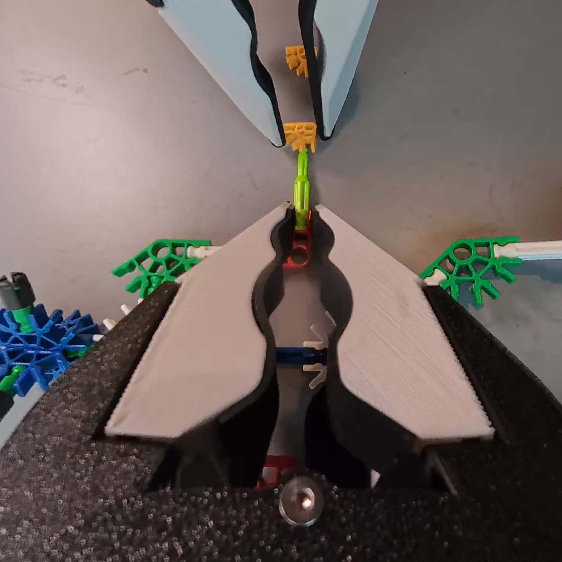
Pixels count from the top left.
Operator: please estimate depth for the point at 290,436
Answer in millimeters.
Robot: 147 mm
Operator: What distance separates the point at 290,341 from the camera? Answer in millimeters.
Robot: 153 mm
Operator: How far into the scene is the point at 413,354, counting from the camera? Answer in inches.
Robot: 3.1 in
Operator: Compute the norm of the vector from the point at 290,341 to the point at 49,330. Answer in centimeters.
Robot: 8.4 cm
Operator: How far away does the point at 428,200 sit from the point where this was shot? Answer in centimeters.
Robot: 15.2 cm
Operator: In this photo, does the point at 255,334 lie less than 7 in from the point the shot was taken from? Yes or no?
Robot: yes
